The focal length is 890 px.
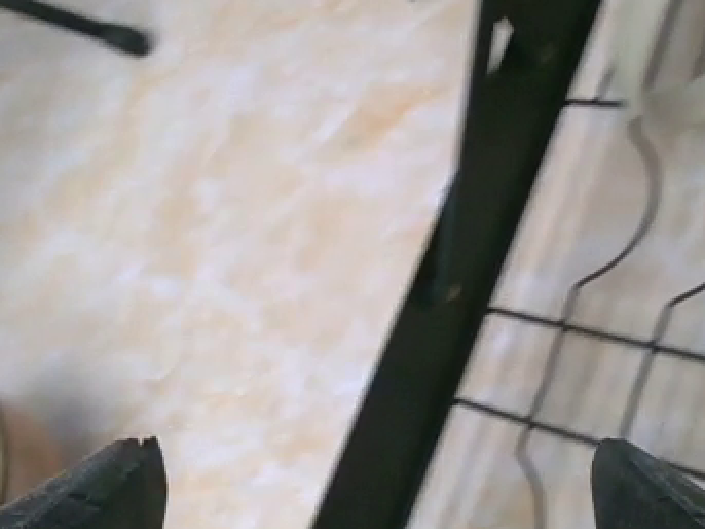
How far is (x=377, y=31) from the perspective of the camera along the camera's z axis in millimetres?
469

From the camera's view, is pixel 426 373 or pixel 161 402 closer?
pixel 426 373

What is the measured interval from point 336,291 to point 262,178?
9.2cm

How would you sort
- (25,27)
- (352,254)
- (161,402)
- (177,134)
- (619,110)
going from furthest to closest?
(25,27), (177,134), (161,402), (352,254), (619,110)

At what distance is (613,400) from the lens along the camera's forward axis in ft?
1.058

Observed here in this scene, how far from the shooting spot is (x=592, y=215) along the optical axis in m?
0.358

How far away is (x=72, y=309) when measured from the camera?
1.738ft

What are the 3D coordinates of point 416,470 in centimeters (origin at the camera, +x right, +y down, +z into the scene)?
(2.4, 7.6, 32.3)

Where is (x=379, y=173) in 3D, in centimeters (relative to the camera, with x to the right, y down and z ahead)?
(1.3, -4.3, 43.2)

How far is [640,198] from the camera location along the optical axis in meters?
0.348

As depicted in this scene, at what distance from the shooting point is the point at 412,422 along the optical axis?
31.5 centimetres

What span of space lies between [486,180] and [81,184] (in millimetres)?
334

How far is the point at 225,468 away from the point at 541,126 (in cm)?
21.2

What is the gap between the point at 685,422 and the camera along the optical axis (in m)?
0.304

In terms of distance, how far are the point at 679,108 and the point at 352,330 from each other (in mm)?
174

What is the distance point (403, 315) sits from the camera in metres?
0.301

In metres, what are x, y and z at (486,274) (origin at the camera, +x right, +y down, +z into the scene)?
(0.050, 0.004, 0.332)

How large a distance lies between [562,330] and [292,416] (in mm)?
134

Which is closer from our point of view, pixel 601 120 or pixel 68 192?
pixel 601 120

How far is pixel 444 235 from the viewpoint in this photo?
1.000 ft

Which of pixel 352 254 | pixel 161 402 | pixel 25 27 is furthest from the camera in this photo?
pixel 25 27

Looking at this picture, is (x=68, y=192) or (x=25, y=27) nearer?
(x=68, y=192)

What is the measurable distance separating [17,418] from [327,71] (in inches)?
9.29
